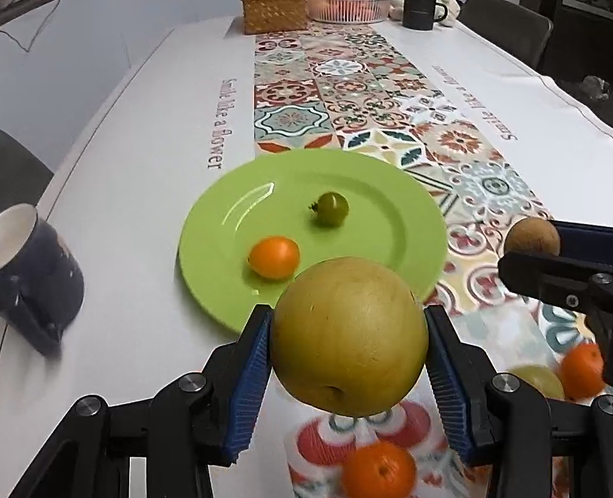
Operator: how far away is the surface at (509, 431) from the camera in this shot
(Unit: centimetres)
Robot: 6.1cm.
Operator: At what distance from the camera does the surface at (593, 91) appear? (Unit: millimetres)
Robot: 1586mm, roughly.
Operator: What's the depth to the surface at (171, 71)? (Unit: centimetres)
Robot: 64.5cm.
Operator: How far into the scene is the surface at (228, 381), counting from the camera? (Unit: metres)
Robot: I'd say 0.084m.
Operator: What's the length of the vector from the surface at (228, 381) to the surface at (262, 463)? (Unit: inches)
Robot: The distance is about 5.8in.
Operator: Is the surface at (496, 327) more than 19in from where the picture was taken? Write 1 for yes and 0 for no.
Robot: 0
